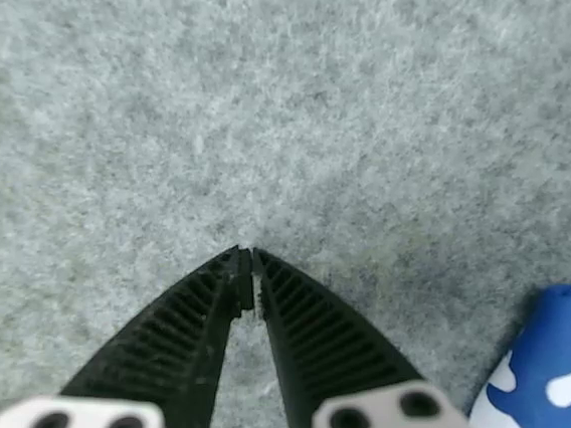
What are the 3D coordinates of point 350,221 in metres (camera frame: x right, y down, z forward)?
(0.018, 0.002, 0.124)

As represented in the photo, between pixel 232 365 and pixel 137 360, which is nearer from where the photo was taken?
pixel 137 360

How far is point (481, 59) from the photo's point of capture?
4.32 inches

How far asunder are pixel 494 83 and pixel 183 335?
93 millimetres

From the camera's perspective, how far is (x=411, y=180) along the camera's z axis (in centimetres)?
12.0

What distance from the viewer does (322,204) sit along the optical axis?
0.12 m

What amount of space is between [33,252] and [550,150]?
0.457 feet

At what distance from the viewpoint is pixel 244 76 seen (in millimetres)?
109

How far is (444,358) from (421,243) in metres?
0.04

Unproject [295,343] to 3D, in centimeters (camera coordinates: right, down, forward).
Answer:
(0.2, 2.7, 9.5)

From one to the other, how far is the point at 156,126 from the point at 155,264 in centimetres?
3.9

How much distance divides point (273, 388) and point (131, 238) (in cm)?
6.3

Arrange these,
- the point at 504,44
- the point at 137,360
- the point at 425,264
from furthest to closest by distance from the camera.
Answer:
the point at 425,264, the point at 504,44, the point at 137,360

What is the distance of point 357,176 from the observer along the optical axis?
119 mm

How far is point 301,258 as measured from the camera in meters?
0.13

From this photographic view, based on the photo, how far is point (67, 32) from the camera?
0.10m

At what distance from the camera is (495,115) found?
115mm

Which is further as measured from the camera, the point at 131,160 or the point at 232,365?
the point at 232,365

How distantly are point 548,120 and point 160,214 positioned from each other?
4.05 inches

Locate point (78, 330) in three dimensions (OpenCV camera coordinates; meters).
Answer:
(-0.059, 0.033, 0.132)

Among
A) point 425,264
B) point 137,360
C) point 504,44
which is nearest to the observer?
point 137,360

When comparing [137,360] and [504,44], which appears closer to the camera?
[137,360]

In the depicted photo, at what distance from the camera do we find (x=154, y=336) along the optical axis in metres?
0.09
